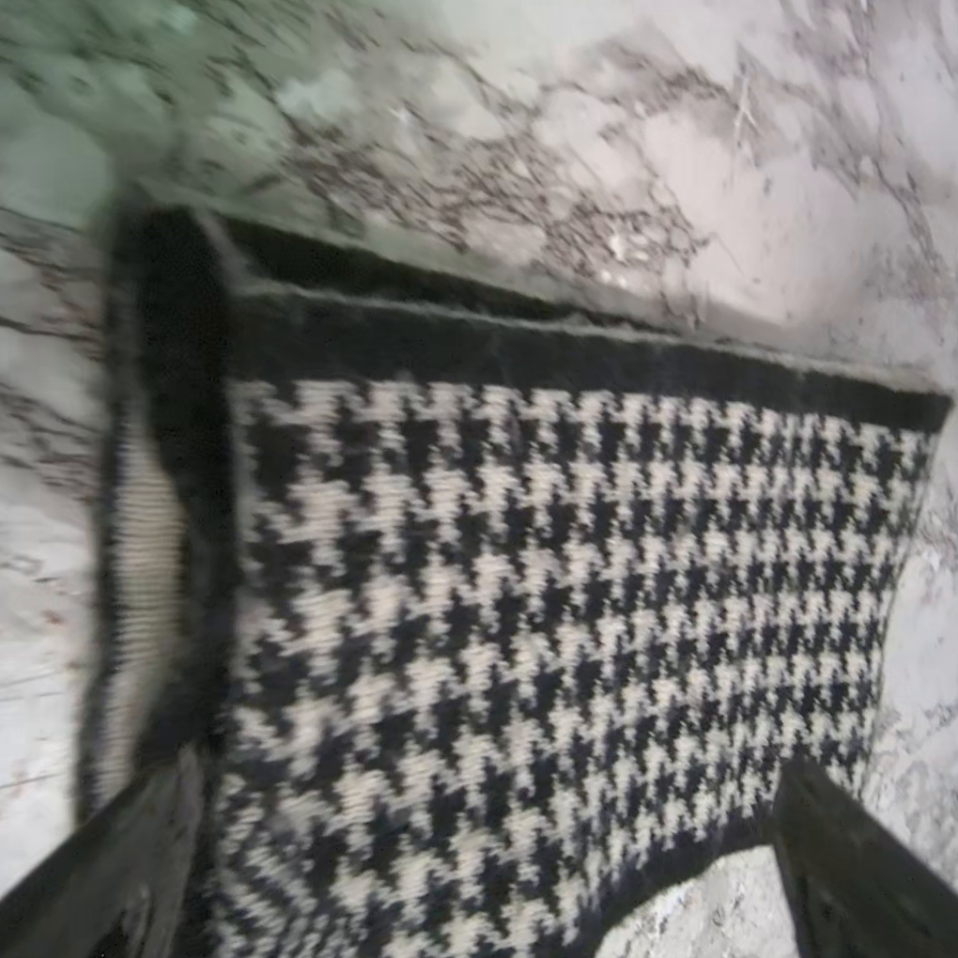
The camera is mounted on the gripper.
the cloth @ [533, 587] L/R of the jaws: right
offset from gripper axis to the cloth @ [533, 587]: 2 centimeters right, 4 centimeters down
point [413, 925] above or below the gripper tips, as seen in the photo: below
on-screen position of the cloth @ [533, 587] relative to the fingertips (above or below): above
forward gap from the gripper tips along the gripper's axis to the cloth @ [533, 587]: 9 centimeters
